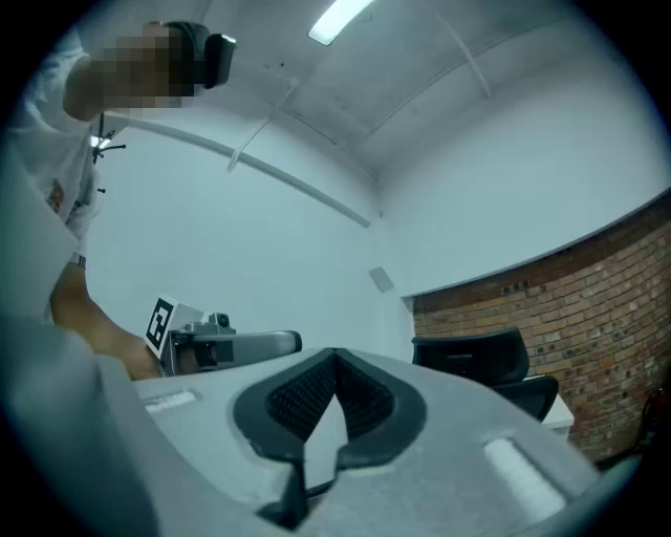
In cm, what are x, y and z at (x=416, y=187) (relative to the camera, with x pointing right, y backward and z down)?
(83.6, -145.2, -83.2)

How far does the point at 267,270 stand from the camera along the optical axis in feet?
2.853

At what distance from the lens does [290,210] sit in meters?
1.093

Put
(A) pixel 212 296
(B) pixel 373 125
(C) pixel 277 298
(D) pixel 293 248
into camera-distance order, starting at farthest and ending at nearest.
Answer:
(B) pixel 373 125, (D) pixel 293 248, (C) pixel 277 298, (A) pixel 212 296

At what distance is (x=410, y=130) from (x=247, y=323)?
8.219 feet

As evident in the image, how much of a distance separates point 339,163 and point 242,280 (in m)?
1.589

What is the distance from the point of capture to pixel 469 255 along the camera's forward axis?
93.9cm

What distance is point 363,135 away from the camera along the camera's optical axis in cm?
169.0

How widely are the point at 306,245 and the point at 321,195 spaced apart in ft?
1.709

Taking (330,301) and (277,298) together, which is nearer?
(277,298)

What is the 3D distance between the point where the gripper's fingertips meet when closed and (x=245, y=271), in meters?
0.839

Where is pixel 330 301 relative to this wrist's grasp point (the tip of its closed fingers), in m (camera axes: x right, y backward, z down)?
(-0.033, -0.957, 0.183)

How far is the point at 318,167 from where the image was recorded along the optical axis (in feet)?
4.458

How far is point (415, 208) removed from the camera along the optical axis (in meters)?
1.409

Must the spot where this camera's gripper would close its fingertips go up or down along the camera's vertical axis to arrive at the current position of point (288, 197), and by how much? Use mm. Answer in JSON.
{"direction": "up", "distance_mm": 577}

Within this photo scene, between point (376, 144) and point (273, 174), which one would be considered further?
point (376, 144)

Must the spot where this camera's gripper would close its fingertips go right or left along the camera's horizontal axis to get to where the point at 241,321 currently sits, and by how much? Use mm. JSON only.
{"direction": "left", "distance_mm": 466}

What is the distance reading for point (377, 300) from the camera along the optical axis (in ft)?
4.470

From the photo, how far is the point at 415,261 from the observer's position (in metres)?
1.283

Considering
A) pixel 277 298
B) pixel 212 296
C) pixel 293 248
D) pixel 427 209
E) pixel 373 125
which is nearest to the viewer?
pixel 212 296

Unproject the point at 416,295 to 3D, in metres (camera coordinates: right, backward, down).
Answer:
(0.675, -1.244, 0.239)

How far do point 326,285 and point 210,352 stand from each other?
3.182 feet

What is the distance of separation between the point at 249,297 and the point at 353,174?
1695mm

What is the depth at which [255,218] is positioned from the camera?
909 millimetres

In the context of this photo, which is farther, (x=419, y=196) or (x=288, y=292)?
(x=419, y=196)

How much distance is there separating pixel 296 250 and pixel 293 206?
0.360 m

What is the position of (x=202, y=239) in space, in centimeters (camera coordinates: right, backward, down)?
(-70.7, -68.7, -14.4)
